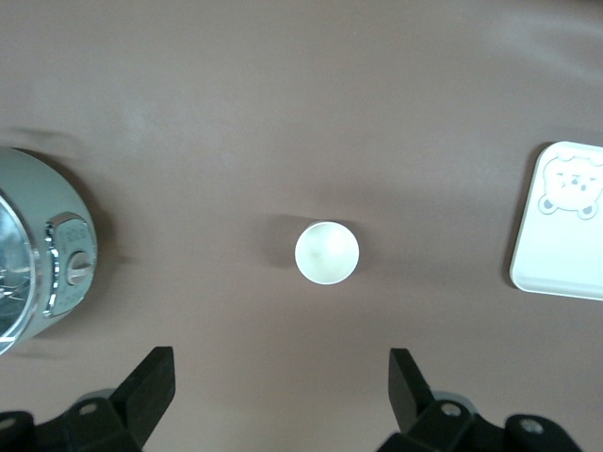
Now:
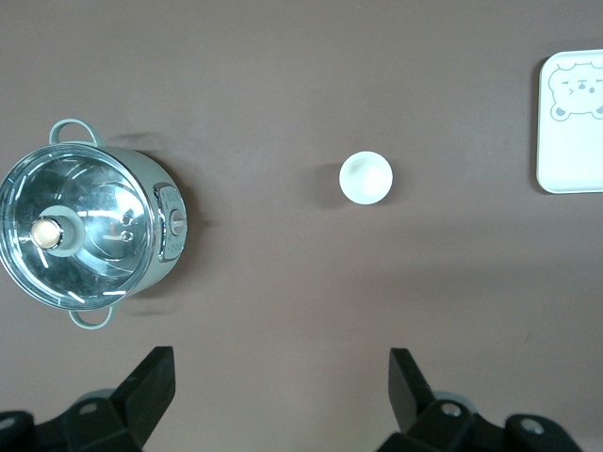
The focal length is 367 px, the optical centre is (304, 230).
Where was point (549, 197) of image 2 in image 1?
[518, 292]
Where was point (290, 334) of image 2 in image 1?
[209, 399]
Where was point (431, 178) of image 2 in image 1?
[399, 251]
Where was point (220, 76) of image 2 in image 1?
[166, 80]
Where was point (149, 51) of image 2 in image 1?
[73, 24]
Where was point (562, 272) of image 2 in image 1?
[512, 369]
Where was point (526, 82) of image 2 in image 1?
[521, 164]
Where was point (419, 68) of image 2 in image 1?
[411, 123]
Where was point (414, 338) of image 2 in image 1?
[347, 418]
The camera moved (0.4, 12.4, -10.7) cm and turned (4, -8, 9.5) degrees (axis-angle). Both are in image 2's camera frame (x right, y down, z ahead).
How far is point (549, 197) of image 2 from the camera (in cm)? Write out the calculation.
In image 1: (518, 292)
Lens distortion: small
With the camera's turn undone = (518, 292) rotated by (-4, 8, -9.5) degrees = (607, 281)
Disparity in y = 281 - 197 = 84 px
Pixels from centre = 281 - 230 = 51 px
Depth = (focal length * move down - pixels from centre * move ahead) / disparity = (367 * 12.4 - 51 * (-10.7)) / 84 = (4550.8 - (-545.7)) / 84 = 5096.5 / 84 = 60.7 cm
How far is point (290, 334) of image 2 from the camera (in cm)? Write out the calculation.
In image 1: (209, 399)
Lens distortion: small
With the camera's turn undone = (209, 399) rotated by (-4, 8, -9.5) degrees = (291, 437)
Disparity in y = 437 - 334 = 103 px
Pixels from centre = 437 - 230 = 207 px
Depth = (focal length * move down - pixels from centre * move ahead) / disparity = (367 * 12.4 - 207 * (-10.7)) / 103 = (4550.8 - (-2214.9)) / 103 = 6765.7 / 103 = 65.7 cm
